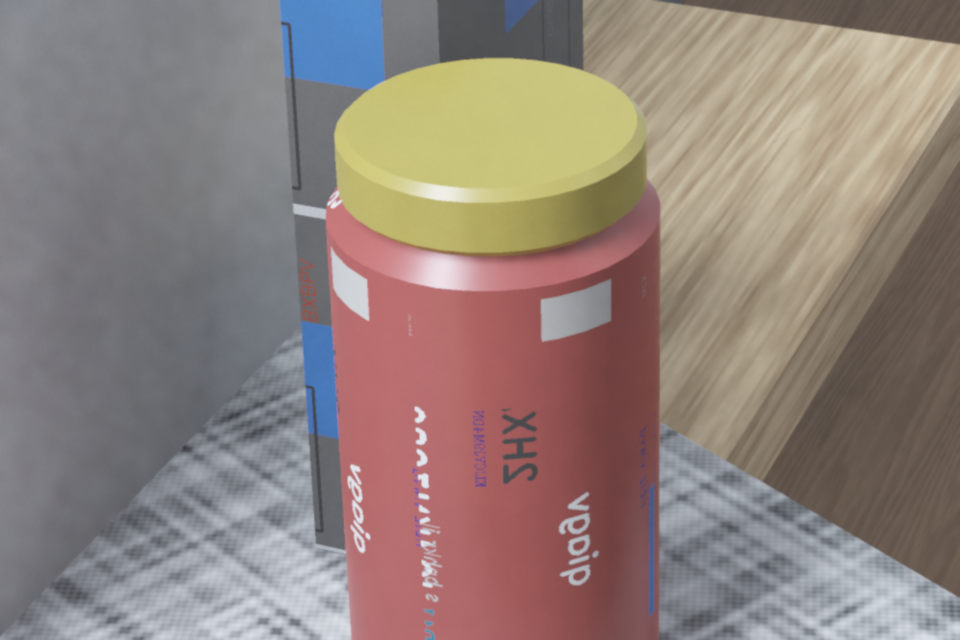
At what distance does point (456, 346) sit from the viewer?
1.935 feet

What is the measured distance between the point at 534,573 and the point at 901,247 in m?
0.310

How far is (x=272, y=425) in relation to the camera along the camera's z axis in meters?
0.769

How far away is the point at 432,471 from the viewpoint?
607 mm

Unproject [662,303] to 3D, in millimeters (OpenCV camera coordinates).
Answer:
(50, -5, 820)

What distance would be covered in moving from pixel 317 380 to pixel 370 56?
0.087 meters

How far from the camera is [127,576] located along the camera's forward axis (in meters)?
0.712

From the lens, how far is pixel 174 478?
74.9 cm

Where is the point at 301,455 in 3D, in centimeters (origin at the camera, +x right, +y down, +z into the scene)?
(-4.5, 3.4, 75.6)

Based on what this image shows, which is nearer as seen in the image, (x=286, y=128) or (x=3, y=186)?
(x=3, y=186)

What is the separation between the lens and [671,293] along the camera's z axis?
0.825 meters

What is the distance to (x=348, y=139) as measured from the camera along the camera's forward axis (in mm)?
596

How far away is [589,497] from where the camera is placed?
61.3 centimetres

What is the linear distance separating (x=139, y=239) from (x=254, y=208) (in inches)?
2.37

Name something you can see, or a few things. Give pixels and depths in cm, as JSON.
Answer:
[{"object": "jar", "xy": [497, 356], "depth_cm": 59.0}]

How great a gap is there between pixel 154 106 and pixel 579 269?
0.166 metres

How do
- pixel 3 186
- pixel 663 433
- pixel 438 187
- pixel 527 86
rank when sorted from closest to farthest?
pixel 438 187
pixel 527 86
pixel 3 186
pixel 663 433

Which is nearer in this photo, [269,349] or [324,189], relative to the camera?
[324,189]
